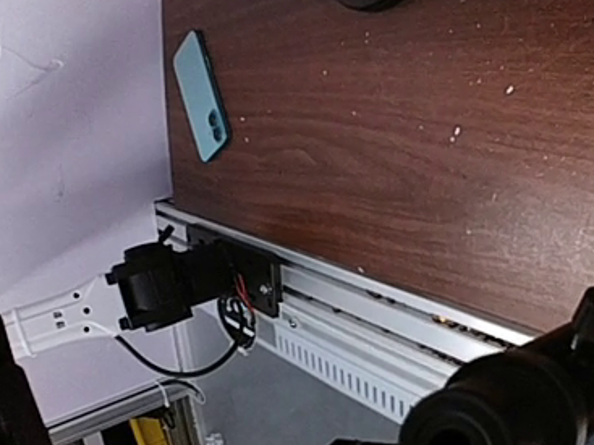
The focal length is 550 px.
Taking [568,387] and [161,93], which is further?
[161,93]

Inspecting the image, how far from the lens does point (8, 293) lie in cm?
70.0

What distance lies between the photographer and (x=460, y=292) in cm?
37.9

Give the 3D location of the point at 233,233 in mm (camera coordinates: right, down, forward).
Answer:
(-72, 12, 629)

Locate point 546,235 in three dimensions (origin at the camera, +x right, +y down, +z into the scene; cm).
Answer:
(15.3, 0.6, 31.5)

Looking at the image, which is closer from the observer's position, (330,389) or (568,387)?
(568,387)

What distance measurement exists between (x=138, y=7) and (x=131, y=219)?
0.300 metres

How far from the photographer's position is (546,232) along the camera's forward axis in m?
0.315

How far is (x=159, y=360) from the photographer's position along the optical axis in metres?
0.851

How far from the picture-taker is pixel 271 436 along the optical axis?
0.665 m

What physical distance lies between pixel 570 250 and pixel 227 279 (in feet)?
1.306

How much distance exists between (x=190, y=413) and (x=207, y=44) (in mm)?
603

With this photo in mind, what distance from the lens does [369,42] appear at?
40.4 centimetres

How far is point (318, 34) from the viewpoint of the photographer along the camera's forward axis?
0.450m

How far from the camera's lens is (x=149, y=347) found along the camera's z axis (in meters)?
0.834

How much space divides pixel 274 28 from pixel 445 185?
0.775ft

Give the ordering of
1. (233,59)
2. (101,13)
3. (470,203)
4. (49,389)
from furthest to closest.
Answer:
(49,389), (101,13), (233,59), (470,203)

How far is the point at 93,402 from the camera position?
2.584ft

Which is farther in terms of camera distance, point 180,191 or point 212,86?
point 180,191

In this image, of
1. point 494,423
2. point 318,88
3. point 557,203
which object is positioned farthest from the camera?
point 318,88

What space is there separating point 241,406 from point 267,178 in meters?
0.336

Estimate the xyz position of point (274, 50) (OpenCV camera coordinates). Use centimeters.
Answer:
(-2.5, -16.1, 50.4)

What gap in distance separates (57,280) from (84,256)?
0.174ft
